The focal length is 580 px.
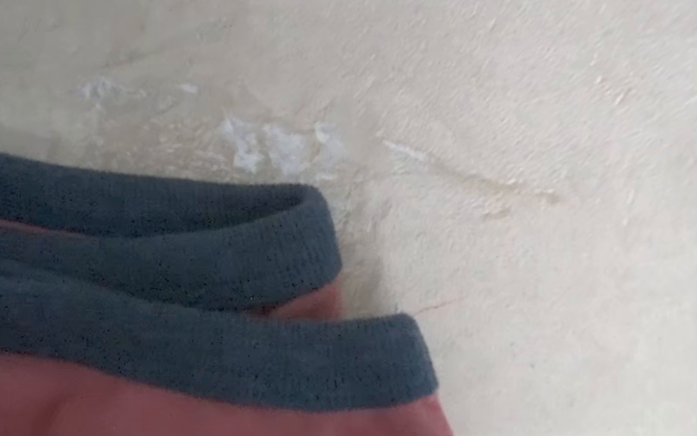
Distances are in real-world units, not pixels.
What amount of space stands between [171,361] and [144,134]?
0.054 m

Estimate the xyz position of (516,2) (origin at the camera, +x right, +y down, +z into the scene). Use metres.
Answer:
(0.041, -0.049, 0.146)

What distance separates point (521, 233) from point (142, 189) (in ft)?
0.291

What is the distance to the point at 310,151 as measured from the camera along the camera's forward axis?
141 mm

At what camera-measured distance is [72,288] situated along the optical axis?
0.114 meters

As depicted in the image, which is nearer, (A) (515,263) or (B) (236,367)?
(B) (236,367)

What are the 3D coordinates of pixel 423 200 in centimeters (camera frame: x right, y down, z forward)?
(1.8, -0.4, 14.1)

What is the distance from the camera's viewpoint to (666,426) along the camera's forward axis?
0.137 meters

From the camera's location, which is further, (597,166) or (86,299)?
(597,166)

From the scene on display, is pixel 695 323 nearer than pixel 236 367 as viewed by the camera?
No

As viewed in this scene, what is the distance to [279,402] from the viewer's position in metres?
0.112

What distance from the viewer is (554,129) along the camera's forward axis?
14.3cm

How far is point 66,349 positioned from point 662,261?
0.137 m

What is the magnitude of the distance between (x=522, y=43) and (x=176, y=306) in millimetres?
100

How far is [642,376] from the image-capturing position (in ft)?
0.454

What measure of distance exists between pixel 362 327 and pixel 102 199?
0.063m

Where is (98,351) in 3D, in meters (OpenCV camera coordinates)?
(-0.050, 0.025, 0.114)

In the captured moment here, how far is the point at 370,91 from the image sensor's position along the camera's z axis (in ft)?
0.468

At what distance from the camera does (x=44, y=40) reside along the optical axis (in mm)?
141

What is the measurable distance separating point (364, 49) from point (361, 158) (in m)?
0.025

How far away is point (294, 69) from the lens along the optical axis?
0.142 metres
